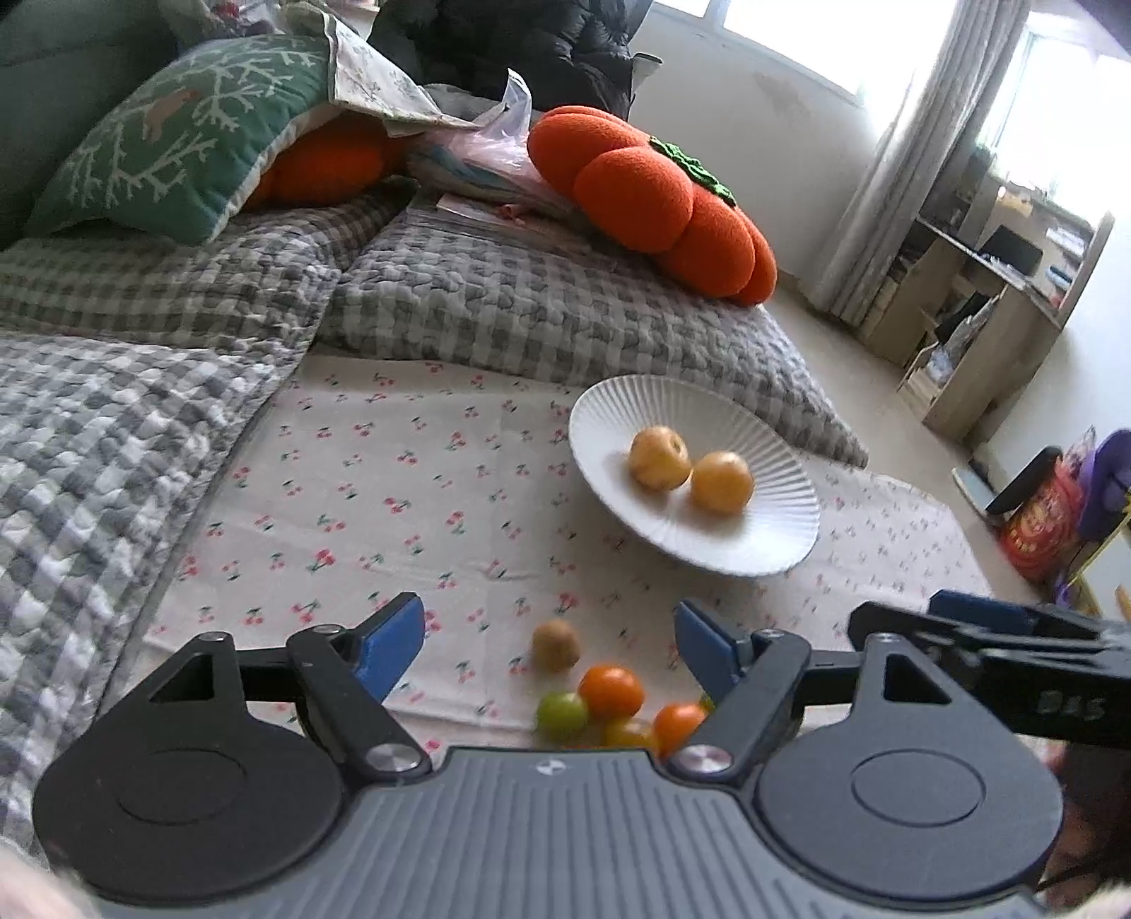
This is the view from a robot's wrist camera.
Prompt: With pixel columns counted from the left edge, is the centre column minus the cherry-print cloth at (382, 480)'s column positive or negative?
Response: Positive.

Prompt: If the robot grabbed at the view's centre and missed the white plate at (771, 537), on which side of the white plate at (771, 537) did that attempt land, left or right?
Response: Left.

